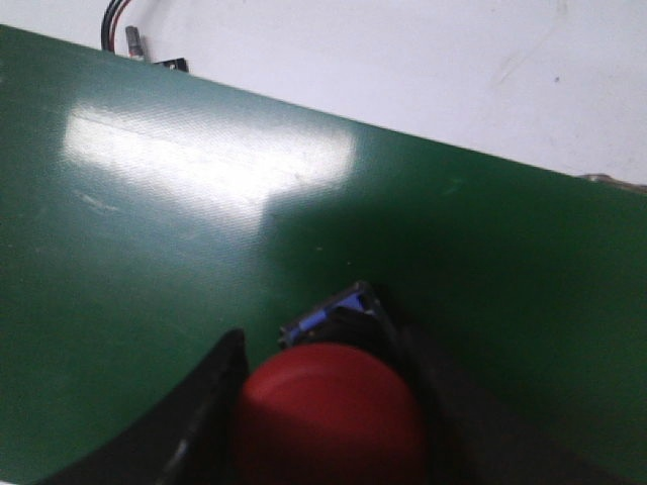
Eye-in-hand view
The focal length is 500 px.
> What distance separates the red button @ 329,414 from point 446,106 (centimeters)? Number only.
19.1
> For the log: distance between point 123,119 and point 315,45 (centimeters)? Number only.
10.9
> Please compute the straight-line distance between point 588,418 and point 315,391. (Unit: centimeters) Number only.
13.0
